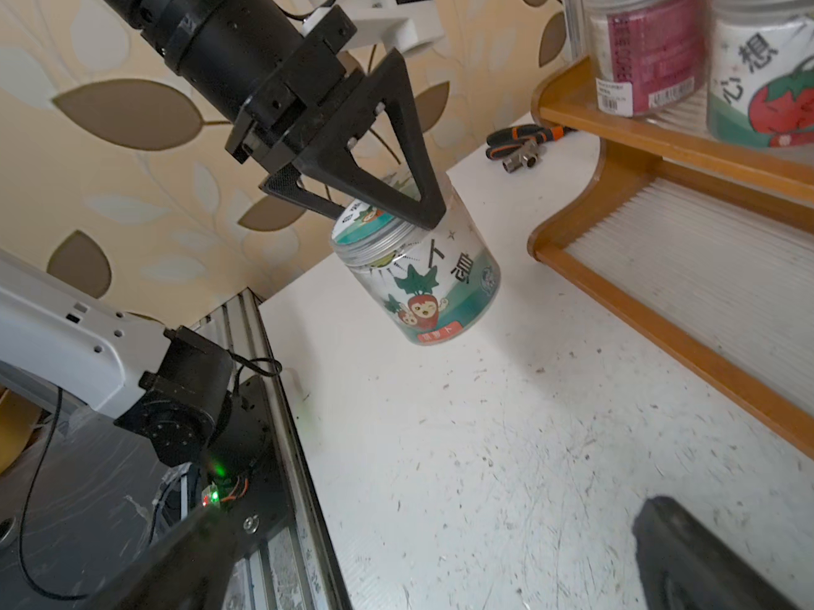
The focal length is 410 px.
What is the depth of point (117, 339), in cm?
33.0
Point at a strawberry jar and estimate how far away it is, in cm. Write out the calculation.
Position in the image: (426, 273)
Edge pixels: (368, 292), (473, 224)
Size in the image = sqrt((473 - 368)**2 + (292 - 224)**2) = 125 px
Physical size ~ 7.9 cm
Depth = focal length * physical size / size in the image = 410 * 7.9 / 125 = 25.9 cm
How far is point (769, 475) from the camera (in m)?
0.27
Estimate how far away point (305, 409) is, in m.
0.47
